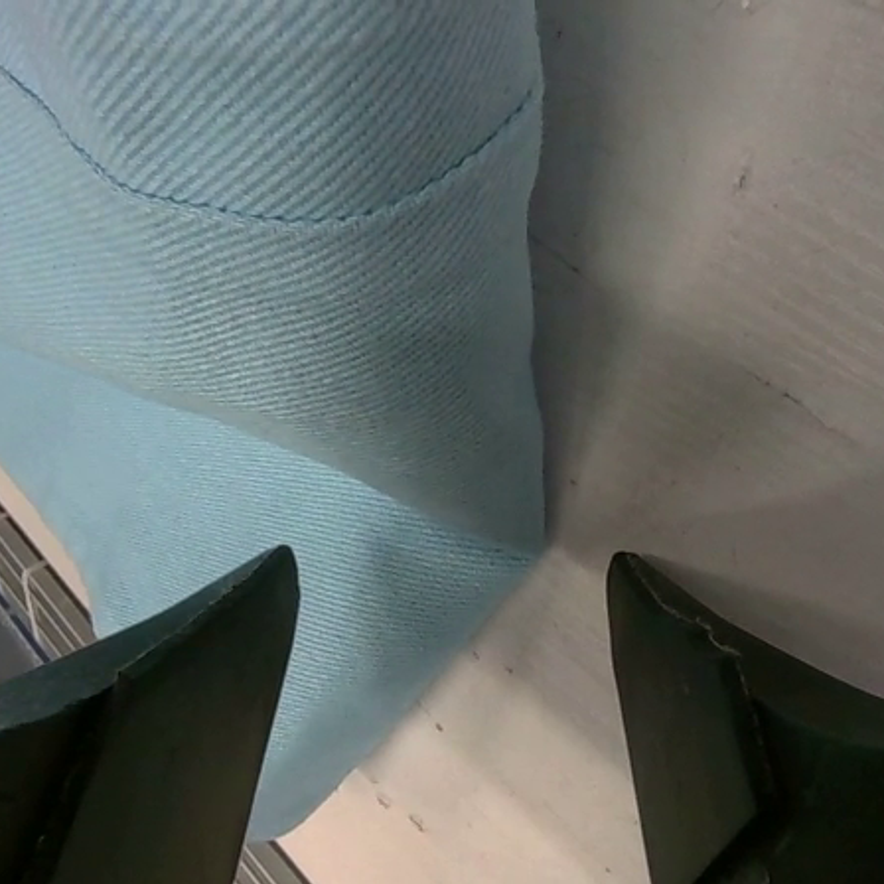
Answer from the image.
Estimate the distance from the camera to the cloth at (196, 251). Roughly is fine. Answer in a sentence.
Seen from the camera, the cloth lies at a depth of 9 cm.
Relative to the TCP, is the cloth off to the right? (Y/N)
N.
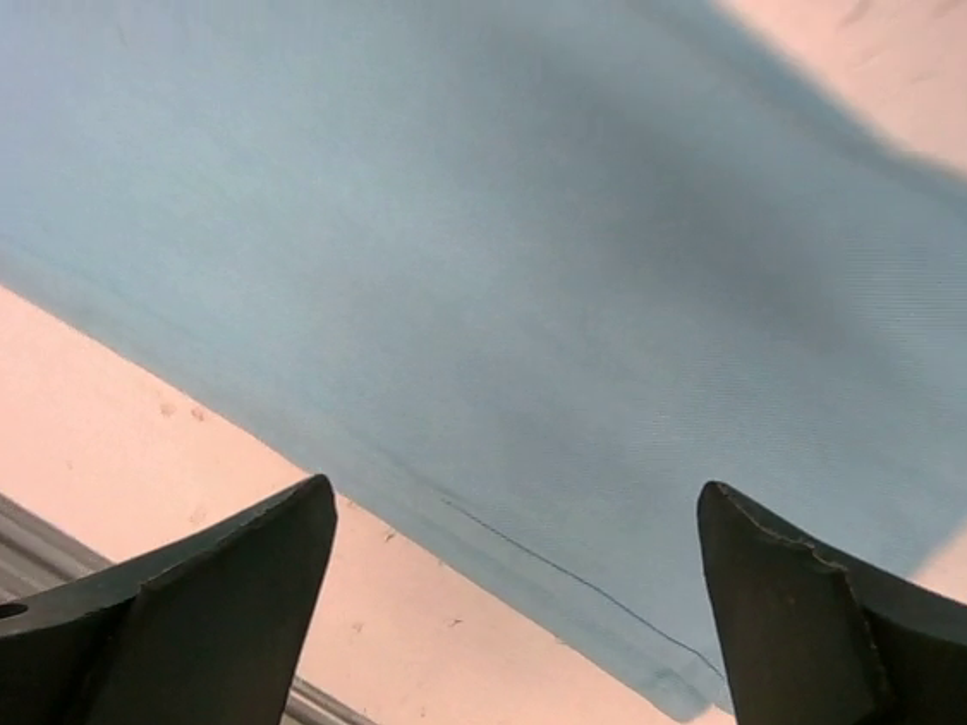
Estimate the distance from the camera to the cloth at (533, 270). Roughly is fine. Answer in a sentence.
Seen from the camera, the cloth lies at a depth of 25 cm.
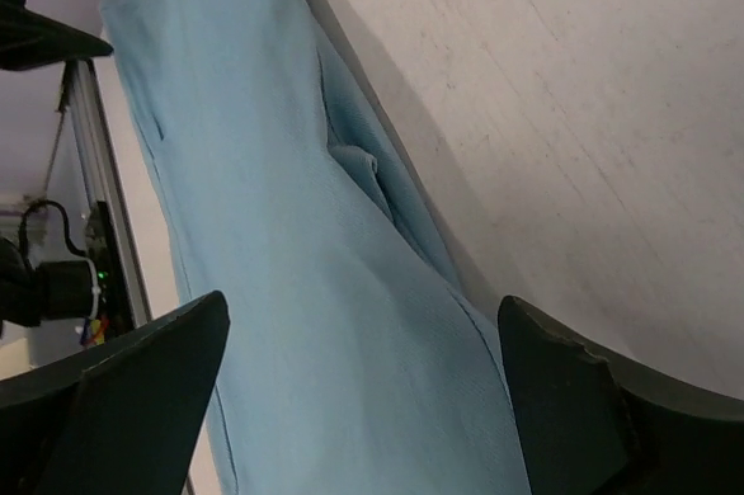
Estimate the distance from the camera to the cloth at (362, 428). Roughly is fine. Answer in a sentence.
Seen from the camera, the cloth lies at a depth of 22 cm.
